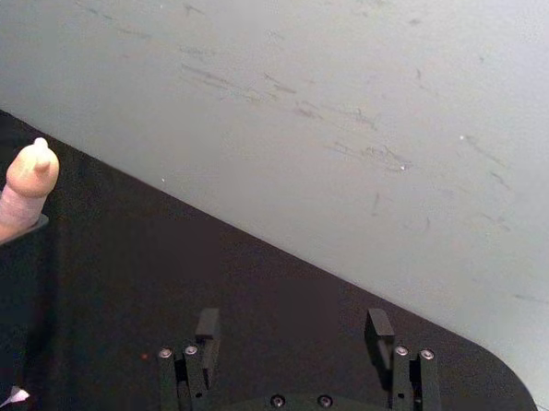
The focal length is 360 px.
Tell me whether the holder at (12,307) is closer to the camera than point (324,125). Yes.
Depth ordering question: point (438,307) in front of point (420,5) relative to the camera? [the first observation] No.
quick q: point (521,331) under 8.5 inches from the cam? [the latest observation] No.
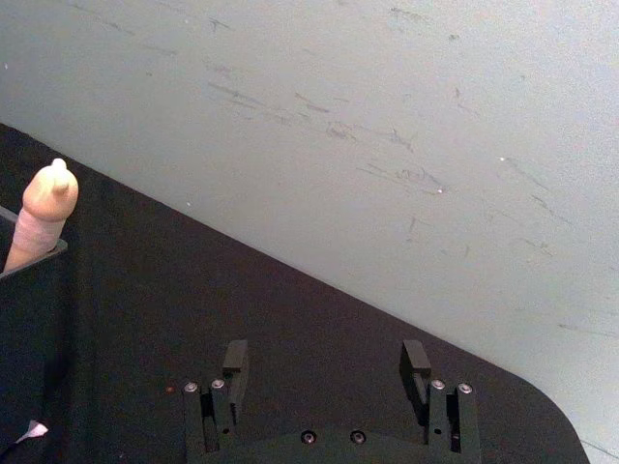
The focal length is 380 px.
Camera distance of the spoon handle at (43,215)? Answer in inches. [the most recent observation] The depth is 5.6 inches.
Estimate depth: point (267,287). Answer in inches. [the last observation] Close to 15.7 inches.
